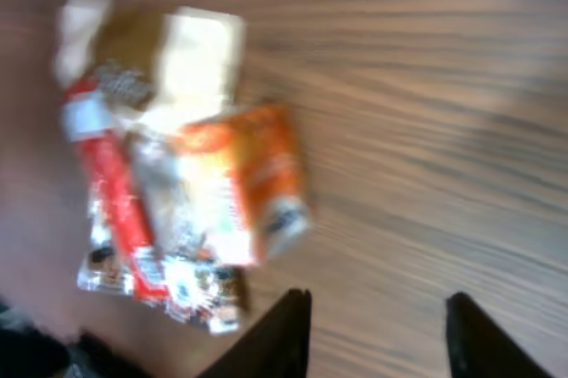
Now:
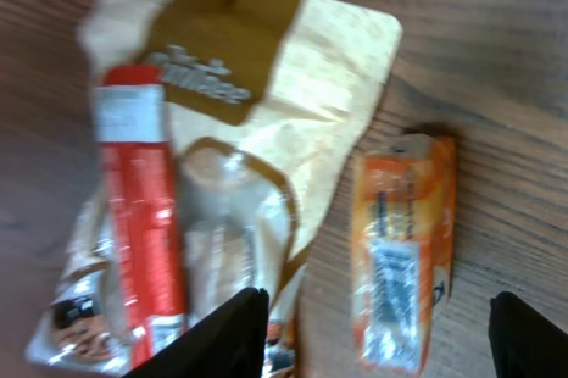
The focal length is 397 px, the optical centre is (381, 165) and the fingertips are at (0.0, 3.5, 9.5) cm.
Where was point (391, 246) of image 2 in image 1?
[220, 183]
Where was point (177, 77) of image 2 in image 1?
[111, 82]
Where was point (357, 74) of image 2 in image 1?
[220, 63]
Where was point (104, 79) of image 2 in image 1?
[74, 89]
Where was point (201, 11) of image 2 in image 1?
[120, 30]
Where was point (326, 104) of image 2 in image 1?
[202, 89]
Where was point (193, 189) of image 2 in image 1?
[141, 162]
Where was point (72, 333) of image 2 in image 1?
[103, 266]
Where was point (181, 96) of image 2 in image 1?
[116, 96]
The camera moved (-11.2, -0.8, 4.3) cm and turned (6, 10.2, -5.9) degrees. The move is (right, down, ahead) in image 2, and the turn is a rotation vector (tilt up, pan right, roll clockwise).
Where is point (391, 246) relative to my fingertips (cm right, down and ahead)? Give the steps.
Same point in image 1: (220, 183)
Lens distortion: small
With the camera's turn undone = (220, 183) rotated by (-6, -10.2, 5.9) degrees = (125, 206)
Shift in x = 125 − 391 = -266 px
Pixels from centre = 125 − 381 = -256 px
Depth = (focal length × move right − pixels from centre × move ahead) / shift = (397 × (-11.2) − (-256) × 4.3) / (-266) = (-4446.4 − (-1100.8)) / (-266) = -3345.6 / (-266) = 12.6 cm
Right of the camera = (x − centre x) × depth / focal length = (391 − 381) × 12.6 / 397 = 0.3 cm
Down from the camera = (y − centre y) × depth / focal length = (246 − 165) × 12.6 / 397 = 2.6 cm
From the fingertips = (right, down, depth) − fingertips = (0.3, 2.6, 12.6) − (0.0, 3.5, 9.5) = (0.3, -0.9, 3.1) cm
Would the fingertips close on that exact spot? no
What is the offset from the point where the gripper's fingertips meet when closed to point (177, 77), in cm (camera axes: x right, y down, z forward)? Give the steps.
Same point in image 1: (111, 82)
Lens distortion: small
With the camera's turn undone = (111, 82) rotated by (-6, -10.2, 5.9) degrees = (10, 81)
Shift in x = 10 − 177 = -167 px
Pixels from centre = 10 − 381 = -371 px
Depth = (focal length × move right − pixels from centre × move ahead) / shift = (397 × (-11.2) − (-371) × 4.3) / (-167) = (-4446.4 − (-1595.3)) / (-167) = -2851.1 / (-167) = 17.1 cm
Right of the camera = (x − centre x) × depth / focal length = (177 − 381) × 17.1 / 397 = -8.8 cm
Down from the camera = (y − centre y) × depth / focal length = (77 − 165) × 17.1 / 397 = -3.8 cm
From the fingertips = (right, down, depth) − fingertips = (-8.8, -3.8, 17.1) − (0.0, 3.5, 9.5) = (-8.8, -7.3, 7.6) cm
Would the fingertips close on that exact spot? no
